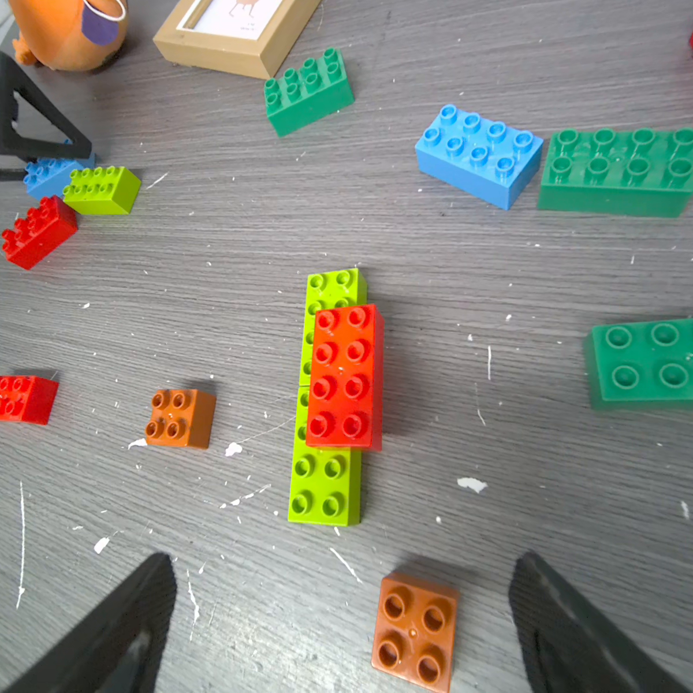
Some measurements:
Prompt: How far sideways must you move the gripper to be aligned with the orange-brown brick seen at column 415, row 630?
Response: 26 mm right.

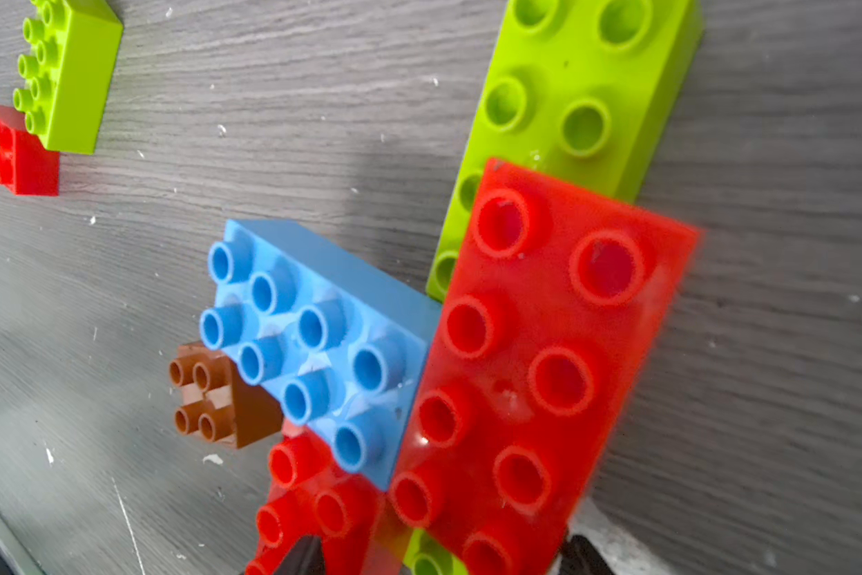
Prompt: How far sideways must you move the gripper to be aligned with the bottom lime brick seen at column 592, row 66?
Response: 23 mm right.

